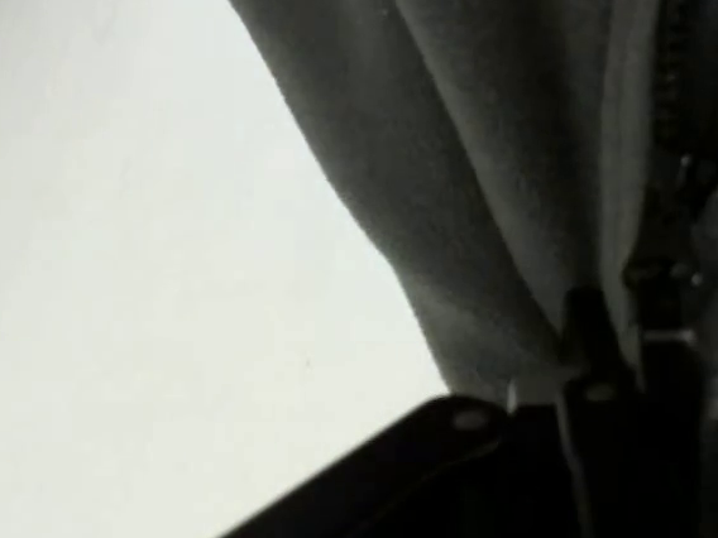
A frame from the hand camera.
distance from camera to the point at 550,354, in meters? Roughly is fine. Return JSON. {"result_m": 0.16}
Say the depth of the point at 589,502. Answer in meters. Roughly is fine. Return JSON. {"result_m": 0.09}
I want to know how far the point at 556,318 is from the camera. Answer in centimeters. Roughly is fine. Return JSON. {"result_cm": 16}
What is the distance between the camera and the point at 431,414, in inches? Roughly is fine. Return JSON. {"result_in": 5}
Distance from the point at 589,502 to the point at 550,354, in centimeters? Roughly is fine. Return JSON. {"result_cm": 7}
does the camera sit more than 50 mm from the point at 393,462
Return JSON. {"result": true}
